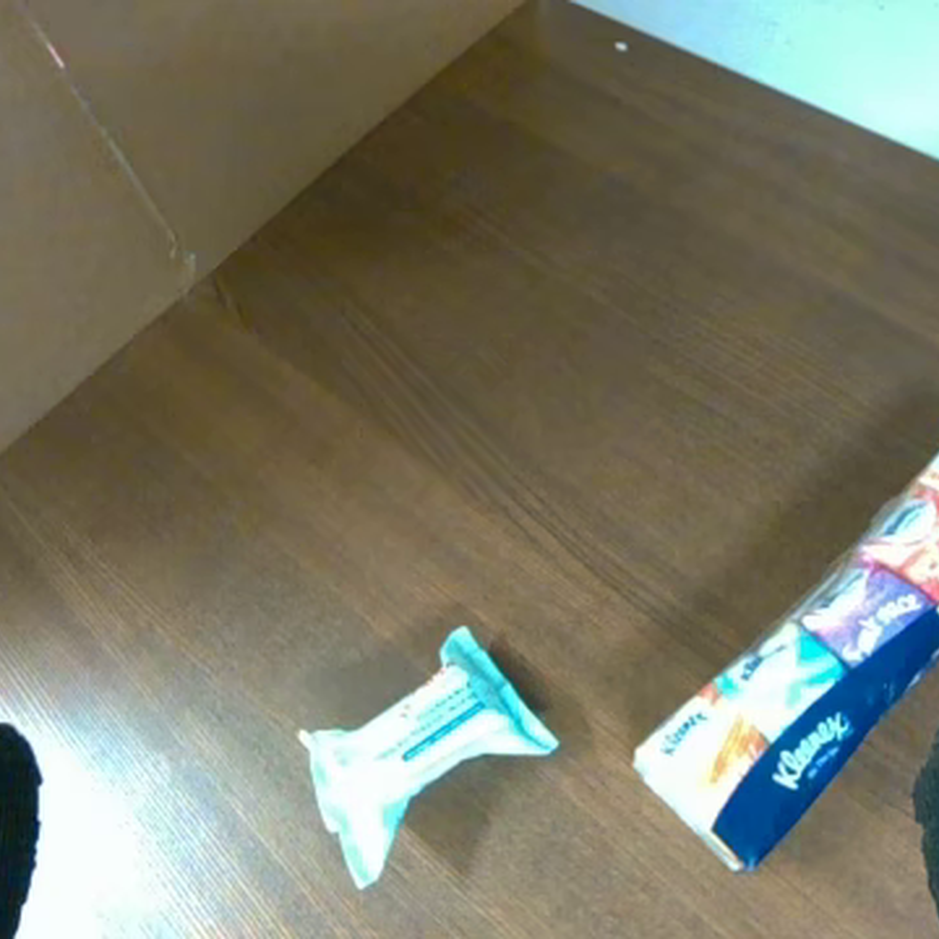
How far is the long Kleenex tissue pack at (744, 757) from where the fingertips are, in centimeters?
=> 34 cm.
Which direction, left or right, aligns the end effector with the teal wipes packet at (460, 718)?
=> Left.
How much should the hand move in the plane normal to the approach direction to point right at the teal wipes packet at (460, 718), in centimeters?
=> Left 3 cm and down 23 cm.
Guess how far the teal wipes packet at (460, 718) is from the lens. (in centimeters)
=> 44 cm.
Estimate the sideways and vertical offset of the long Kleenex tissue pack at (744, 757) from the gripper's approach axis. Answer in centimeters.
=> Right 11 cm and down 23 cm.
